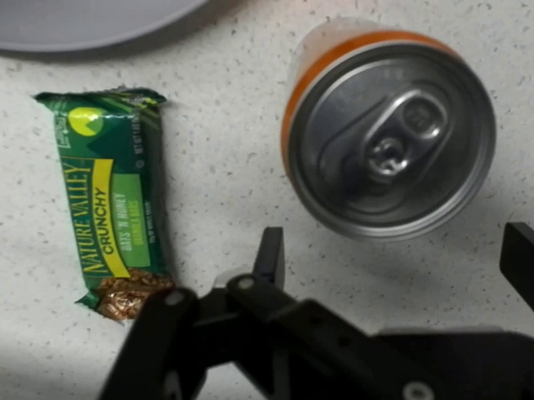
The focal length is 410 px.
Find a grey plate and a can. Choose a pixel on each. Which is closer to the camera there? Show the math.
Grey plate: pixel (20, 25), depth ≈ 16.9 cm
Can: pixel (388, 121), depth ≈ 10.2 cm
Depths: 10.2 < 16.9
Answer: can
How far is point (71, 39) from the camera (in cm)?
17.1
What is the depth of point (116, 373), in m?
0.080
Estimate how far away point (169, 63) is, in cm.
19.0
